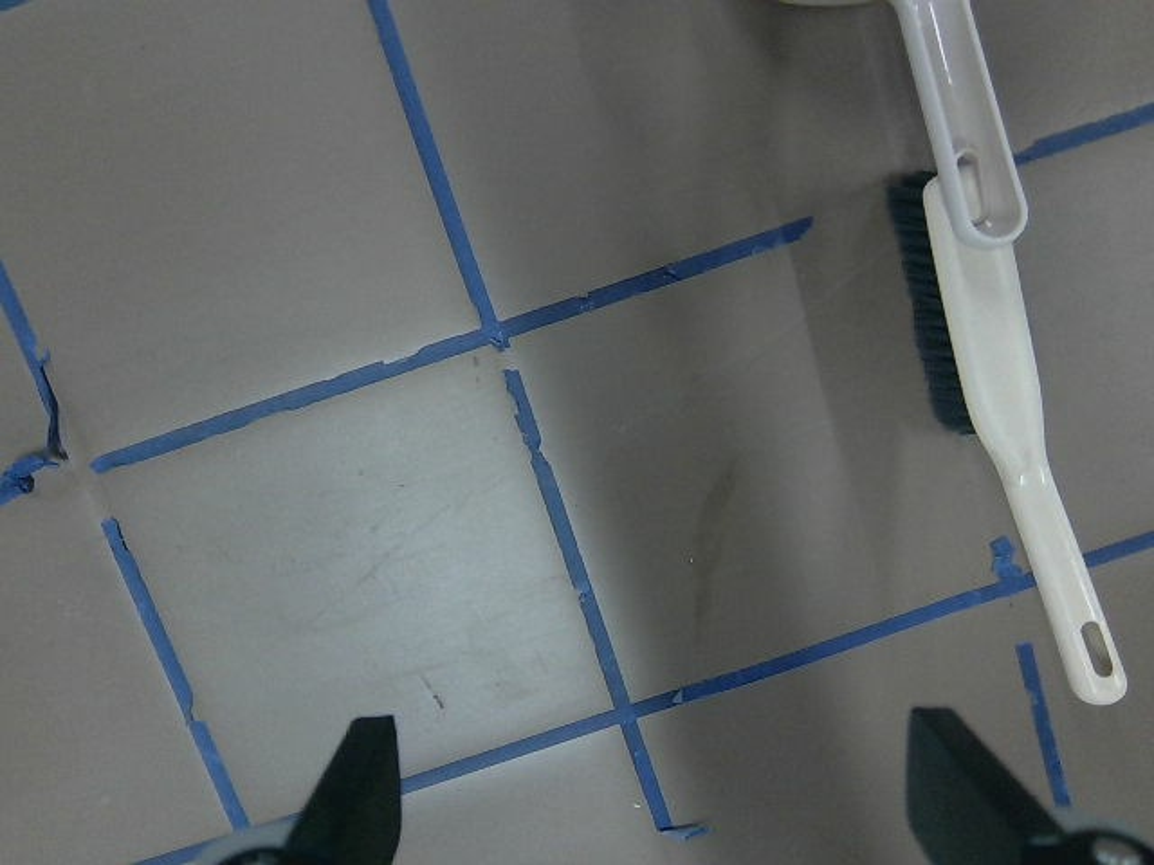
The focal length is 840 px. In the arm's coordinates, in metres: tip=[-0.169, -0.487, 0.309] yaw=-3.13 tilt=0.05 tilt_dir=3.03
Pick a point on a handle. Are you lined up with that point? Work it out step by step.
Handle: pixel (943, 45)
Spot straight below the gripper: (583, 471)
Error right in the picture ≈ 0.171 m
Error up in the picture ≈ 0.207 m
Picture right, in the arm's axes = (cos(yaw), sin(yaw)) = (cos(-3.13), sin(-3.13)) = (-1.000, -0.012)
Picture up, in the arm's axes = (-sin(yaw), cos(yaw)) = (0.012, -1.000)
Move = error right × picture right + error up × picture up = 0.171 × (-1.000, -0.012) + 0.207 × (0.012, -1.000) = (-0.169, -0.209) m
Goal = tip + move = (-0.169, -0.487) + (-0.169, -0.209) = (-0.338, -0.696) m
Length of the move = √((-0.169)² + (-0.209)²) = 0.269 m
Lined up (within 0.02 m)? 0.269 ≥ 0.02, so no
